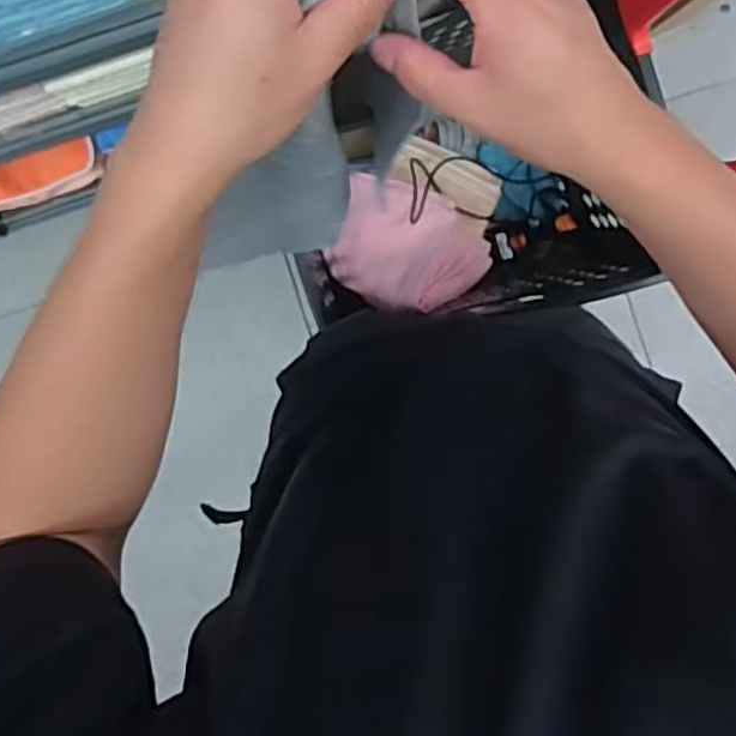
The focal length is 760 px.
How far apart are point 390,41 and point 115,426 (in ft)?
0.721

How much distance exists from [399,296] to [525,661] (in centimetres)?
81.7

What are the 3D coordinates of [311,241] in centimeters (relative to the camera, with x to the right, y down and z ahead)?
(-4.6, -11.1, 63.0)

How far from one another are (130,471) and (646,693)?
0.835 ft

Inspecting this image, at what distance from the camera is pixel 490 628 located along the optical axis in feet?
0.903

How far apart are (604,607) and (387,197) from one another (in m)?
0.881

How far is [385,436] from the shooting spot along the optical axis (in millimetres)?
418

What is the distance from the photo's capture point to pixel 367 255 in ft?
3.541

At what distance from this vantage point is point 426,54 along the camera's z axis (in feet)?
1.020

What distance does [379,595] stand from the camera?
0.298 meters

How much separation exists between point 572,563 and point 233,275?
130.2cm

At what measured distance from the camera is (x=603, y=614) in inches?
10.82

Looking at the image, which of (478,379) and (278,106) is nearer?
(278,106)

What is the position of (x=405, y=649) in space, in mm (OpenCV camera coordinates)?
(14, 90, 272)

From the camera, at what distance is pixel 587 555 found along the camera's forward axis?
30.1 cm

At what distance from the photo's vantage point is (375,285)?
1.069m

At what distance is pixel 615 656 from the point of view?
0.260 metres

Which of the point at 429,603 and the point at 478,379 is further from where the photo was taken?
the point at 478,379

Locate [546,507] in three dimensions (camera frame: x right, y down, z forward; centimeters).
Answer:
(7.6, 5.5, 32.9)
